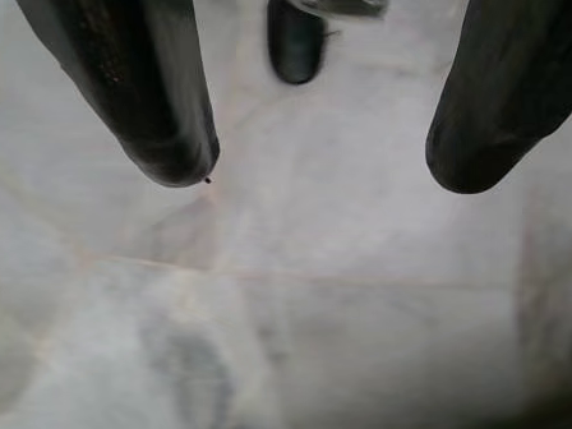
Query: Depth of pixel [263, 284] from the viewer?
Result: Close to 66.6 centimetres.
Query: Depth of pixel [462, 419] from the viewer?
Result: Close to 80.5 centimetres.
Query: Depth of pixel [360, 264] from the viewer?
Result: Close to 67.4 centimetres.
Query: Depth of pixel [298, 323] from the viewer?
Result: Close to 68.8 centimetres.
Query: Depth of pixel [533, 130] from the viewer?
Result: Close to 7.1 centimetres.
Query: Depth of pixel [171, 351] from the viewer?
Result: Close to 67.9 centimetres.
